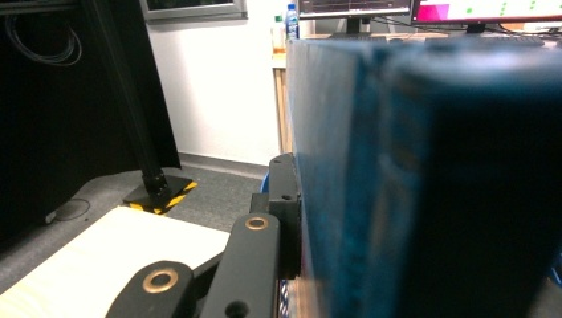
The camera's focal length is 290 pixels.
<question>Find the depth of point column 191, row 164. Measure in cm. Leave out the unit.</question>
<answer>200.5</answer>
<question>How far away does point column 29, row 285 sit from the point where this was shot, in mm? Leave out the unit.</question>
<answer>509</answer>
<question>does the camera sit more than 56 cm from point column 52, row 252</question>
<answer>Yes.</answer>
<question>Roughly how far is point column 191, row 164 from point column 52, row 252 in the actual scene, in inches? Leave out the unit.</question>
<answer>35.1</answer>
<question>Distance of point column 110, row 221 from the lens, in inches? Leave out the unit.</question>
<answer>25.3</answer>
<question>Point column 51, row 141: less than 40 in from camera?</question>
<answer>No.</answer>
